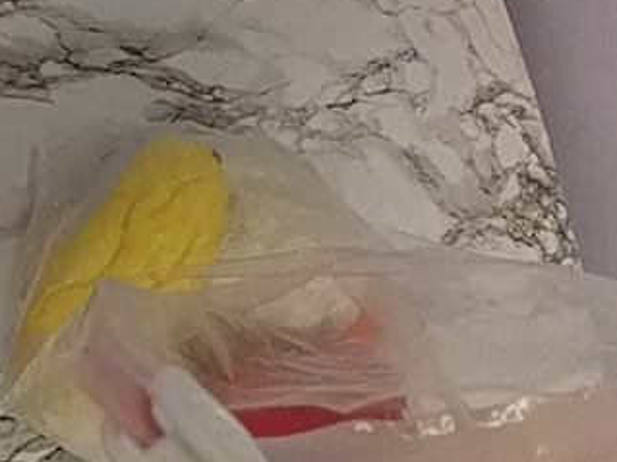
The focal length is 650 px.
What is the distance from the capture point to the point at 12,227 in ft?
0.966

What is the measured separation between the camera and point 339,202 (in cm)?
42.3

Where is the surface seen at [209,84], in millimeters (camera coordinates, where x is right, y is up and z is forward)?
(-60, 89, 385)

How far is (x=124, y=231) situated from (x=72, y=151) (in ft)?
0.410

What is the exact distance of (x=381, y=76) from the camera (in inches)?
19.11

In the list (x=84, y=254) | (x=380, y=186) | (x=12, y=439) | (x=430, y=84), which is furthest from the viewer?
(x=430, y=84)

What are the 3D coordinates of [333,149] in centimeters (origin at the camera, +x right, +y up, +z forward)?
(1.7, 5.4, 43.7)

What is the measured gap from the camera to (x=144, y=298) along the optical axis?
0.729ft

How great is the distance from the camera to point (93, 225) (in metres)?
0.219

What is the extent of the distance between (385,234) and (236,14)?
17.9 cm

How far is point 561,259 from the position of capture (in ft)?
1.942

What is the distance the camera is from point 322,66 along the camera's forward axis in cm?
44.6

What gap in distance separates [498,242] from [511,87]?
0.555 ft

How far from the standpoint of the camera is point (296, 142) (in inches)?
16.44

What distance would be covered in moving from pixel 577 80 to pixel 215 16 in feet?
1.338

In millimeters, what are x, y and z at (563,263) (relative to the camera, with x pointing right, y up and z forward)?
(243, -35, 592)

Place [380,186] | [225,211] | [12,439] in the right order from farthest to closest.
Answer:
[380,186] > [12,439] > [225,211]

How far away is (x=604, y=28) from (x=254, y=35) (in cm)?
38.8

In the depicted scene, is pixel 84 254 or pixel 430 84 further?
pixel 430 84

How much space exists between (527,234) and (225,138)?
31.1cm

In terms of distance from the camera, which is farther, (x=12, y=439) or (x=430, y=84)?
(x=430, y=84)

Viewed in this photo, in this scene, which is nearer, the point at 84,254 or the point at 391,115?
the point at 84,254

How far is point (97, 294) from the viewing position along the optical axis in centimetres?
21.4
